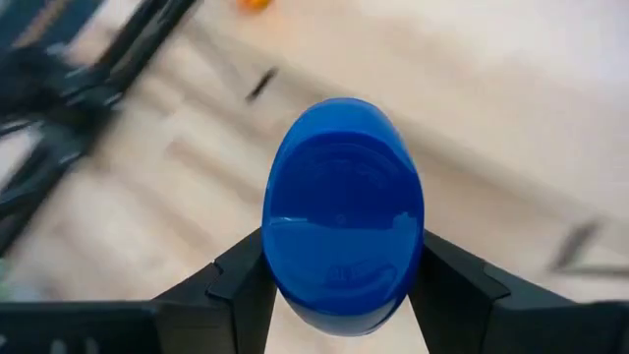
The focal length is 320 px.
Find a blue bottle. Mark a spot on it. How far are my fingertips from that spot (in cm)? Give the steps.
Where the fingertips would meet: pixel (343, 232), depth ≈ 10.9 cm
Blue bottle: pixel (344, 211), depth ≈ 7.7 cm
Ahead = object depth - fingertip depth = 7.7 - 10.9 = -3.2 cm
Right of the fingertips ≈ -0.3 cm
Down from the fingertips ≈ -1.0 cm
Total distance = sqrt(ahead^2 + right^2 + down^2) = sqrt((-3.2)^2 + (-0.3)^2 + (-1.0)^2) = 3.4 cm
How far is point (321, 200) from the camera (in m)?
0.078
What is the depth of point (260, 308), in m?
0.079
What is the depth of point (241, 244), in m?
0.085
